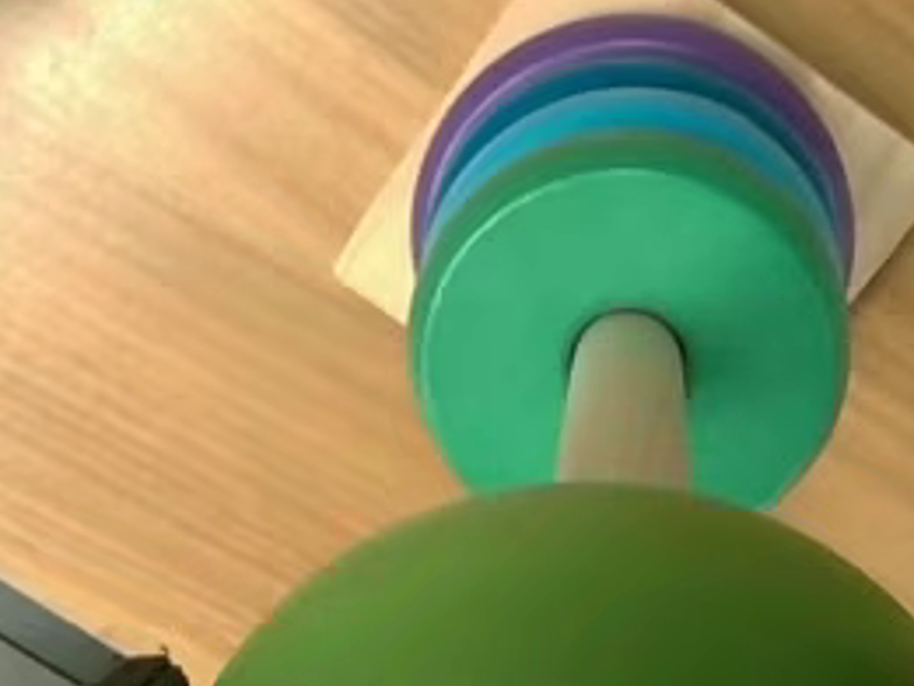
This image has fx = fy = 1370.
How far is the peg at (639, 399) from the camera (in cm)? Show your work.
Physical size ~ 1.4 cm
Edge pixels: (569, 395), (684, 403)
Apparent size = sqrt((684 - 569)**2 + (403 - 395)**2) = 115 px
Distance = focal length * physical size / apparent size = 1370 * 1.4 / 115 = 16.7 cm
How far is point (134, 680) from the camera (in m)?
0.09
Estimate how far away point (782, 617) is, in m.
0.07
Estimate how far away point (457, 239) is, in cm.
19.1
